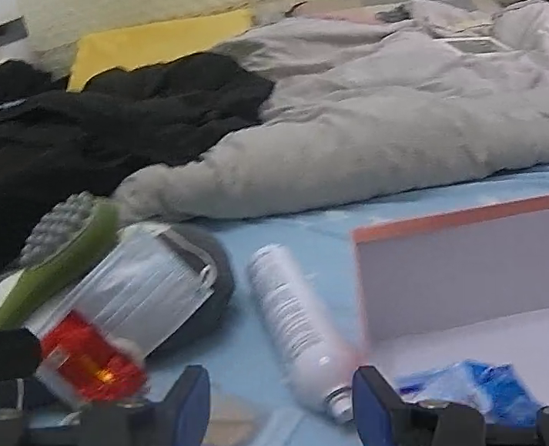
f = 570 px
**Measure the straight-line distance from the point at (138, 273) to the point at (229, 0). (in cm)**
164.2 centimeters.

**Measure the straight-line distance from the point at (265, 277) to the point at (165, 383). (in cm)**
14.5 centimeters.

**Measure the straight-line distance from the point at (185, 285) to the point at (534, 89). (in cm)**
69.7 centimeters.

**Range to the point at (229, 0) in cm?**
193.4 centimeters.

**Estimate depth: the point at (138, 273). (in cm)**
52.5 centimeters.

